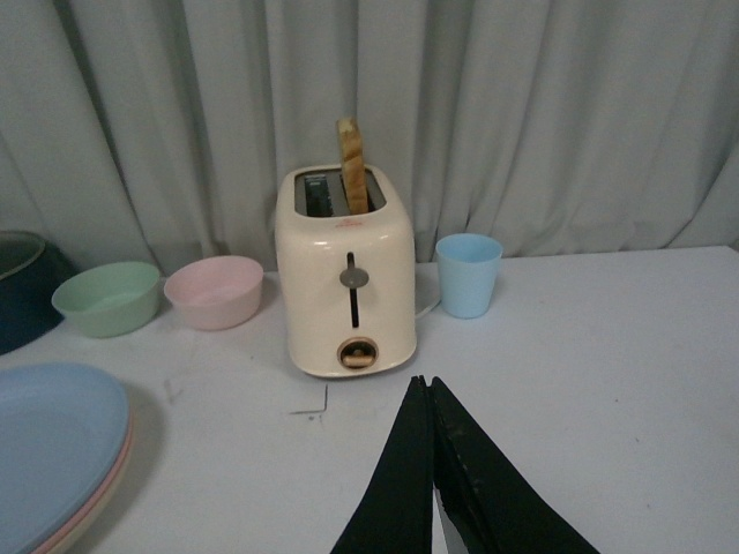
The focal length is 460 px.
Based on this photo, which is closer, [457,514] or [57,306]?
[457,514]

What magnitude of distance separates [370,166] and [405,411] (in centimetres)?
49.3

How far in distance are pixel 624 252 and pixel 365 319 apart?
0.489 m

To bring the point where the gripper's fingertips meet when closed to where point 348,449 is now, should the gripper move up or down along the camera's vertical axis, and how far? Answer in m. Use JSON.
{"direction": "down", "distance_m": 0.122}

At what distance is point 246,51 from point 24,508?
0.464m

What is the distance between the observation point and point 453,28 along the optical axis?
506mm

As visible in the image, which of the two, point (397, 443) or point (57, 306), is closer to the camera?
point (397, 443)

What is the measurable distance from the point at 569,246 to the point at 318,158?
392 millimetres

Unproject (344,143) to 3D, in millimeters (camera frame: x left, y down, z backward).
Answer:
(24, -133, -438)

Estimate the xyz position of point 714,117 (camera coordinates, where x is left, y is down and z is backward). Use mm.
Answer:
(-437, -210, -578)

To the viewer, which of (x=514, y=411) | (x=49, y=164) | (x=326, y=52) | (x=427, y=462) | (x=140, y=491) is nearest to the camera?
(x=427, y=462)

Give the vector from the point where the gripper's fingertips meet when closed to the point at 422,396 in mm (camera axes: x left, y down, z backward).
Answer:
(-2, 0, 11)

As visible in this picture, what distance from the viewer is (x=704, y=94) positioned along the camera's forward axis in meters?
0.559

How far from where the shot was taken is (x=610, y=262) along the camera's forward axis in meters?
0.676

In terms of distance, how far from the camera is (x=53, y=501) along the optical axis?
35.7 cm

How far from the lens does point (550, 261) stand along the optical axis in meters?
0.685

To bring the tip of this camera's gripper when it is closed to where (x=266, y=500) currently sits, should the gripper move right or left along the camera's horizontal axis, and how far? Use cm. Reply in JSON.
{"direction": "left", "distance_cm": 8.9}

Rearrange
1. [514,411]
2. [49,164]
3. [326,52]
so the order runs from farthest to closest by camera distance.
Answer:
1. [49,164]
2. [326,52]
3. [514,411]

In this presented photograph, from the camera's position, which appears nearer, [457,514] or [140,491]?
[457,514]

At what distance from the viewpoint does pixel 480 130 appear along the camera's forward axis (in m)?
0.554

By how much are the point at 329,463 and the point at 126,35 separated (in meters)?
0.480

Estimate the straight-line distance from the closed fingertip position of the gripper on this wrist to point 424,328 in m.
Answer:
0.454

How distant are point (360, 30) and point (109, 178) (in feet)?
1.143

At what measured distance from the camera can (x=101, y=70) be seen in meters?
0.500

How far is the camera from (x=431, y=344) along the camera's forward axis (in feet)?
1.713

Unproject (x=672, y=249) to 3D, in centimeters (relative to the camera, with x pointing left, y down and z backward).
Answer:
(-46.6, -5.1, -70.2)

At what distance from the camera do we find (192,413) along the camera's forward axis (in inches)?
17.33
